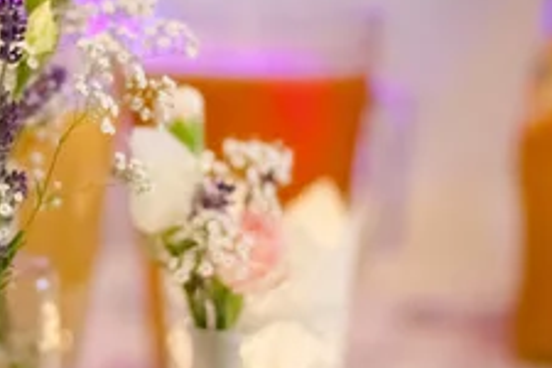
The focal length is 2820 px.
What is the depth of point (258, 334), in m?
1.28
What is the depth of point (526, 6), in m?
1.69
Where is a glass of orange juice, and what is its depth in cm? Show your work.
Location: (283, 99)
Opposite edges: (153, 354), (334, 15)
Apparent size = √((334 - 153)² + (354 - 15)²) = 384 px
True size ≈ 18.7 cm
Distance = focal length · true size / apparent size = 2820 · 18.7 / 384 = 137.3 cm
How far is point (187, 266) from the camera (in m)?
1.17
